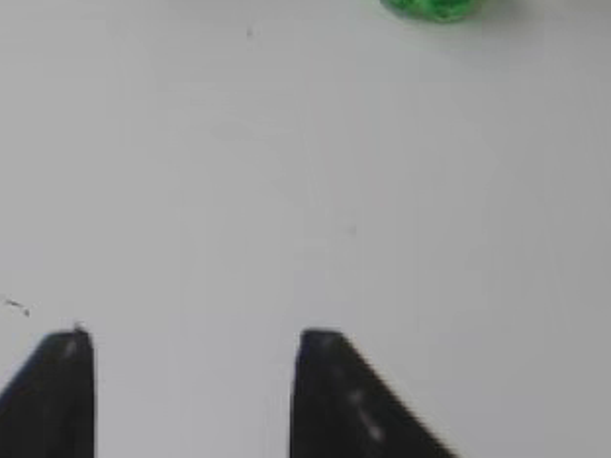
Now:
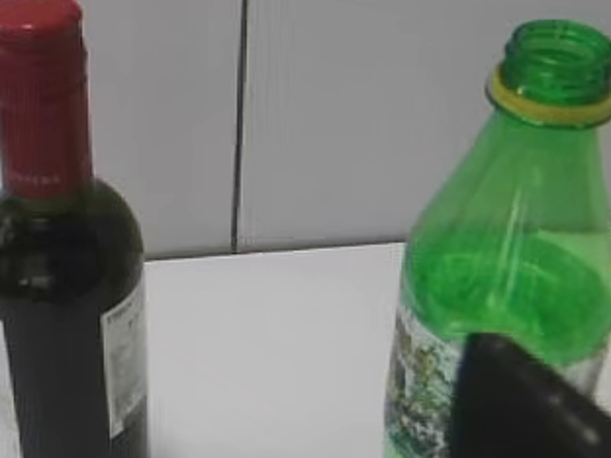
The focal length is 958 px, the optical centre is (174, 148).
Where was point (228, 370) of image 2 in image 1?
out of view
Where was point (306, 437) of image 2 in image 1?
out of view
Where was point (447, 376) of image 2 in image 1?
out of view
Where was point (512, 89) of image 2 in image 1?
out of view
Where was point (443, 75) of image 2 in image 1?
out of view
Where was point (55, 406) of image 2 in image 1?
out of view
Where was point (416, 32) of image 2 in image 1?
out of view
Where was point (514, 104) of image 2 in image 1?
out of view
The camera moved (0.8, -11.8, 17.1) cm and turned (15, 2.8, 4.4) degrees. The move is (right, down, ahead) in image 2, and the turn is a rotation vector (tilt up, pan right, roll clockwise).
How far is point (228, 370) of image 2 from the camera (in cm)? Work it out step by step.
In image 1: out of view, so can't triangulate
Depth by eye ≈ 44.3 cm
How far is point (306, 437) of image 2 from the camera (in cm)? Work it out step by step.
In image 1: out of view, so can't triangulate
Depth by eye ≈ 41.3 cm
